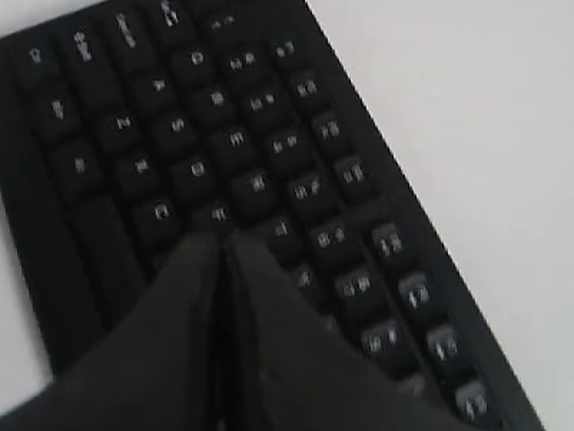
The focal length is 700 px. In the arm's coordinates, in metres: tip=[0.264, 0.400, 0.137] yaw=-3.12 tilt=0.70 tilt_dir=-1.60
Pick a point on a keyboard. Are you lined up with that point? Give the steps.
Keyboard: at (191, 102)
Going straight down, the gripper lands at: (188, 349)
Error right in the picture ~ -0.002 m
Error up in the picture ~ 0.091 m
Picture right, in the arm's axes = (cos(yaw), sin(yaw)) = (cos(-3.12), sin(-3.12)) = (-1.000, -0.022)
Picture up, in the arm's axes = (-sin(yaw), cos(yaw)) = (0.022, -1.000)
Move = error right * picture right + error up * picture up = -0.002 * (-1.000, -0.022) + 0.091 * (0.022, -1.000) = (0.004, -0.091) m
New position = tip + move = (0.264, 0.400) + (0.004, -0.091) = (0.268, 0.309) m
Length of the move = sqrt(0.004**2 + (-0.091)**2) = 0.091 m
Lined up (within 0.02 m)? 0.091 >= 0.02, so no
